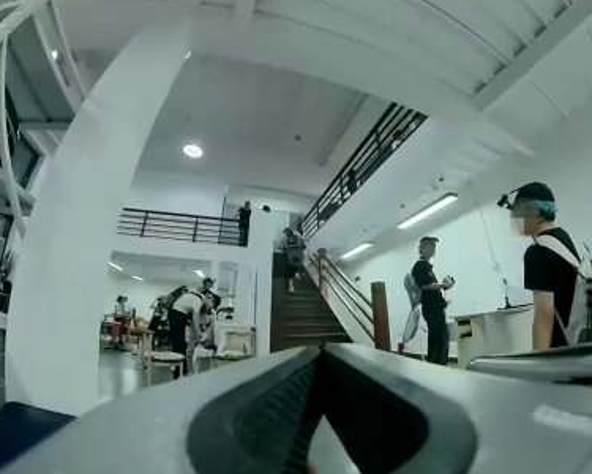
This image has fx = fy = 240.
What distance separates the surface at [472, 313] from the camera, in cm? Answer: 267.7 cm
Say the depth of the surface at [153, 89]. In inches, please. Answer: 36.8 in
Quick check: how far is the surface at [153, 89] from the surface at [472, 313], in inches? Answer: 154.3 in
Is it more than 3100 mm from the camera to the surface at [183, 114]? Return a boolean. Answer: True
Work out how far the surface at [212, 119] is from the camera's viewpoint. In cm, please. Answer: 513.0 cm
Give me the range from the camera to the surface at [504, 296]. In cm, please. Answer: 228.7 cm
